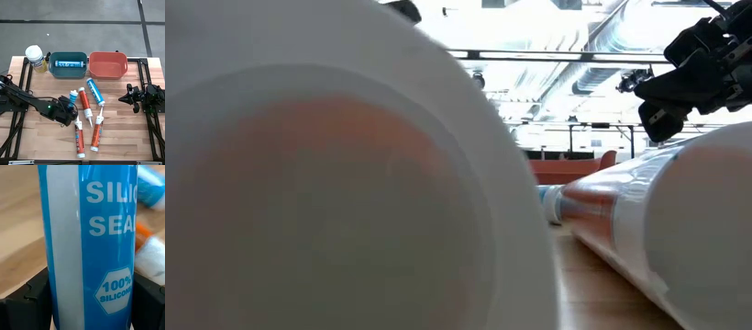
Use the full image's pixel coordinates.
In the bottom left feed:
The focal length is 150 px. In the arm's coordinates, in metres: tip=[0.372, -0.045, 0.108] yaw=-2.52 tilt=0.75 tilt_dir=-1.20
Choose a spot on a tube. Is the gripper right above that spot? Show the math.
Tube: at (90, 243)
Spot straight below the gripper: (93, 274)
Offset right in the picture ≈ -0.018 m
Offset up in the picture ≈ 0.002 m
Picture right, in the arm's axes = (cos(yaw), sin(yaw)) = (cos(-2.52), sin(-2.52)) = (-0.813, -0.582)
Picture up, in the arm's axes = (-sin(yaw), cos(yaw)) = (0.582, -0.813)
Move = offset right · picture right + offset up · picture up = -0.018 · (-0.813, -0.582) + 0.002 · (0.582, -0.813) = (0.016, 0.009) m
Target = tip + move = (0.372, -0.045) + (0.016, 0.009) = (0.388, -0.036) m
Length of the move = √(0.016² + 0.009²) = 0.018 m
Lined up (within 0.02 m)? 0.018 < 0.02, so yes
